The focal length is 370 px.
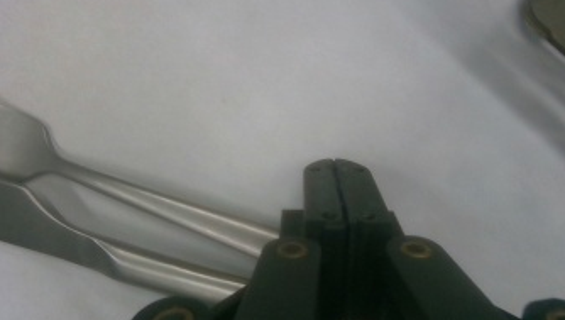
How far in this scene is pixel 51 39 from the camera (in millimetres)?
131

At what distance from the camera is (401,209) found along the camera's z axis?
0.362 feet

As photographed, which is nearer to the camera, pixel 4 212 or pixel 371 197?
pixel 371 197

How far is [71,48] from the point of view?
129 millimetres

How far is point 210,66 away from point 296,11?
34mm

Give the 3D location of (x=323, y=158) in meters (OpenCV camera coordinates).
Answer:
(0.013, 0.000, 0.115)

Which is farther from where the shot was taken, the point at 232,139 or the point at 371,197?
the point at 232,139

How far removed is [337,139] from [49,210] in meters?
0.095

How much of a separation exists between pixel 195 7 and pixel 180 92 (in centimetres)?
3.0

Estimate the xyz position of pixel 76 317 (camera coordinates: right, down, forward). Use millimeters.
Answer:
(-65, 50, 117)

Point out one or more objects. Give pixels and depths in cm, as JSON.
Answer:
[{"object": "fork", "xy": [70, 171], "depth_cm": 12.4}]

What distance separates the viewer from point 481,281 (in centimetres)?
10.5

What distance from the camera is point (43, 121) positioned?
0.417 feet

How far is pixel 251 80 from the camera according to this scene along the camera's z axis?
0.396ft

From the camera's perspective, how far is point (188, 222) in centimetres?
11.7

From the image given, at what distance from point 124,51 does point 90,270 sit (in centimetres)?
7.3

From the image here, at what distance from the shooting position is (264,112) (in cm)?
11.9
